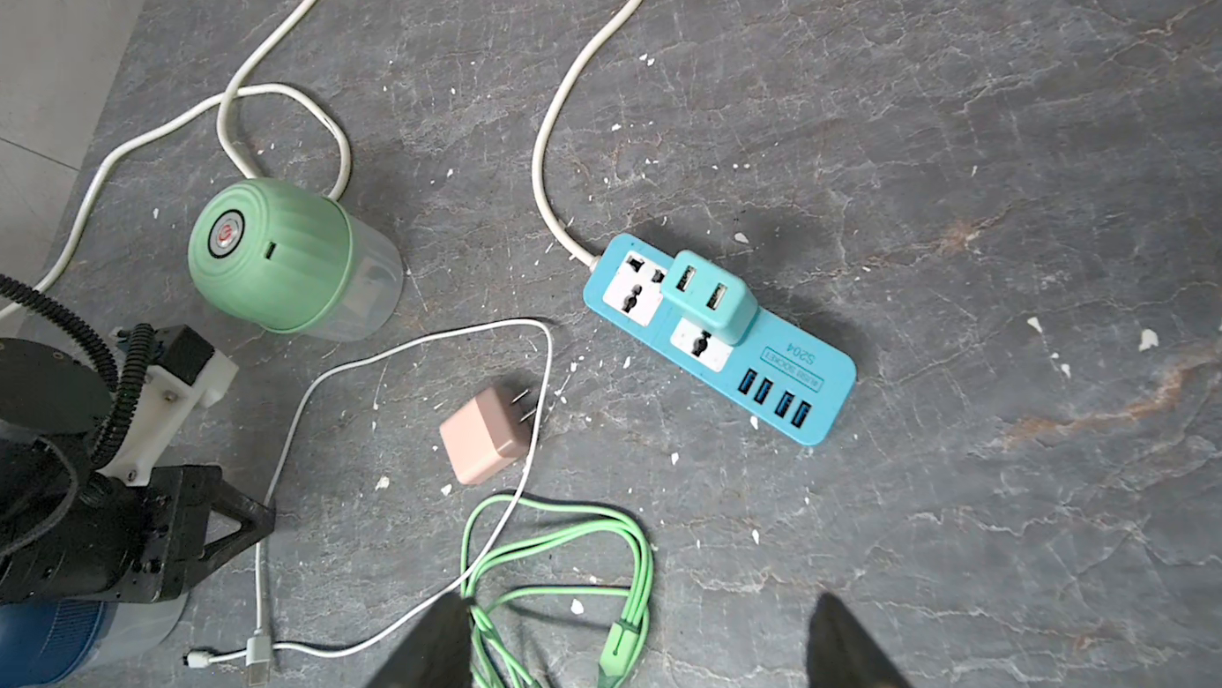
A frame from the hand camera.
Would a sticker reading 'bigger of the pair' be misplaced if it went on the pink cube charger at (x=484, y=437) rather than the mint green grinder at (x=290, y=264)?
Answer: Yes
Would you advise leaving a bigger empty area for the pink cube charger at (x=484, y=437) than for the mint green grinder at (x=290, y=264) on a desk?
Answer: No
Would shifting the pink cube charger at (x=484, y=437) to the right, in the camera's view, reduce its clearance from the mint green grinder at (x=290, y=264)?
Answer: No
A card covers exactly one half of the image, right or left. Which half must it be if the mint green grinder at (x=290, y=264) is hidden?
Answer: Left
